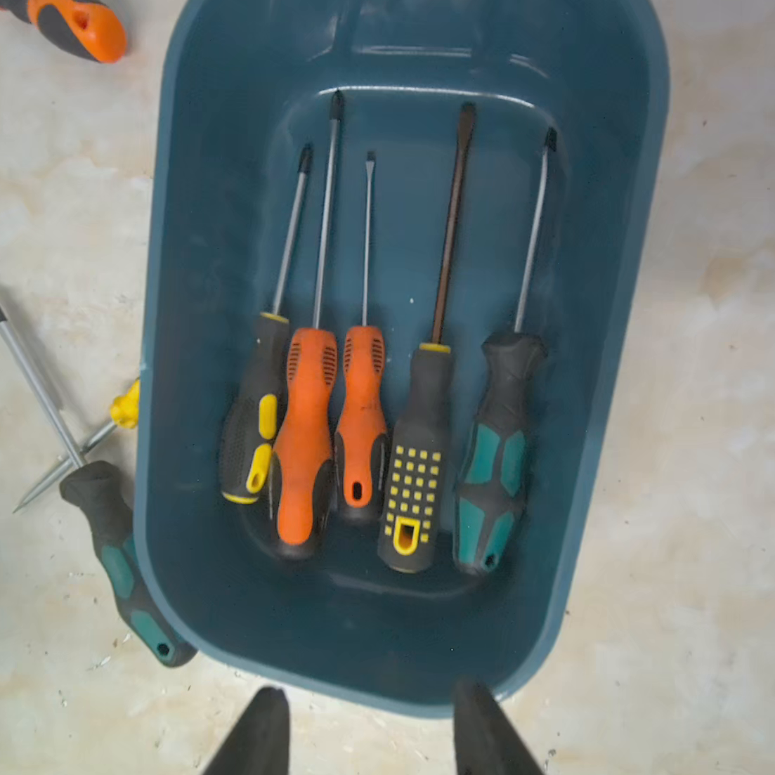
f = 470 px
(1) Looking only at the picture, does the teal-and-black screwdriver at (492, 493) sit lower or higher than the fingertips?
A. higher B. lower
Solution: A.
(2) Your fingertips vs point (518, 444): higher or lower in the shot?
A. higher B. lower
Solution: B.
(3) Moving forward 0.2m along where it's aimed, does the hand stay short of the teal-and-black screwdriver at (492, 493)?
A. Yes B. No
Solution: B.
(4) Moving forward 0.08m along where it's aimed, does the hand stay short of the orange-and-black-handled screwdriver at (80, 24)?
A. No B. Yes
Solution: B.
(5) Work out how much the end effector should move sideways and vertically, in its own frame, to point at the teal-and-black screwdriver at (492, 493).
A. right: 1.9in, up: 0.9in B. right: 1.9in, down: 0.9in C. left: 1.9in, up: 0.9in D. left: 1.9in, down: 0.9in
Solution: B.
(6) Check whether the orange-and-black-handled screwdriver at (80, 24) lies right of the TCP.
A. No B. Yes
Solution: A.
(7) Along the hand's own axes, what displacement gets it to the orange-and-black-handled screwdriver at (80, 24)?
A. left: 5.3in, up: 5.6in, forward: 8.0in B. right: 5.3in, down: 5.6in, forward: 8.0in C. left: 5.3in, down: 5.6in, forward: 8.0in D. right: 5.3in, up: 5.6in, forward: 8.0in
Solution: A.
